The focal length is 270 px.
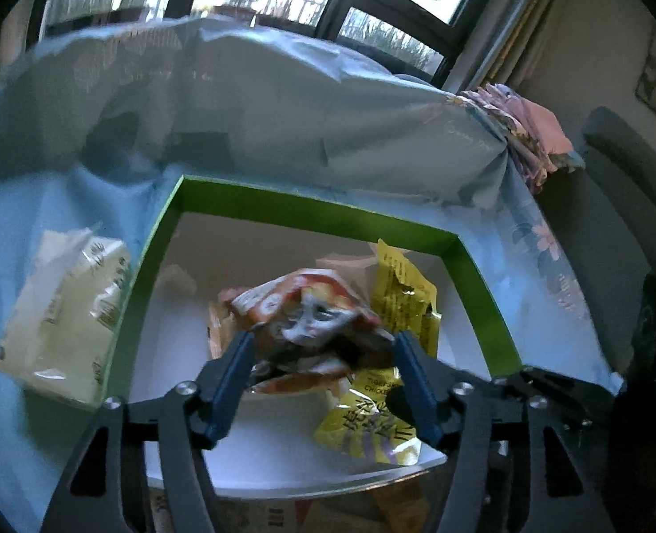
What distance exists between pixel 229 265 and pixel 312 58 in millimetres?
351

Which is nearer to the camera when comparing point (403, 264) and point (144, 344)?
point (144, 344)

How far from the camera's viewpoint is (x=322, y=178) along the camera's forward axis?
0.375 m

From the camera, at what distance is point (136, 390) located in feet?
0.369

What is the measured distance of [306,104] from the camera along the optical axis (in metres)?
0.349

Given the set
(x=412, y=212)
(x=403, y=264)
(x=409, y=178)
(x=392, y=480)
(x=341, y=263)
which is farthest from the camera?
(x=409, y=178)

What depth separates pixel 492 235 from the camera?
0.459 metres

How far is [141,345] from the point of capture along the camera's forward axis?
12.7 centimetres

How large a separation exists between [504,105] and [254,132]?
69.0 cm

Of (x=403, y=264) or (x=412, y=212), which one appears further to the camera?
(x=412, y=212)

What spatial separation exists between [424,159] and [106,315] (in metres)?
0.524

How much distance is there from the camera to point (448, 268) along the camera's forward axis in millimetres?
271

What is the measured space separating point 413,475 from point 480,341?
158 millimetres

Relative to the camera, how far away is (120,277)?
0.498 feet

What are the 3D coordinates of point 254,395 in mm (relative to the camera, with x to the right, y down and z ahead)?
(-49, 84, 160)

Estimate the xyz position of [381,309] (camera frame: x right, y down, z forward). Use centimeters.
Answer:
(3.7, 2.9, 18.1)

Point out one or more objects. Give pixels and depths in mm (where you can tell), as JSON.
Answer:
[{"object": "blue cloth", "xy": [282, 108], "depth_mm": 340}, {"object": "beige packet", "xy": [216, 326], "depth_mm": 176}, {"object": "pale bag", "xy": [65, 321]}, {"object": "green-rimmed box", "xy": [318, 211], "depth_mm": 223}]

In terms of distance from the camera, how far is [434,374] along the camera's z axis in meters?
0.085
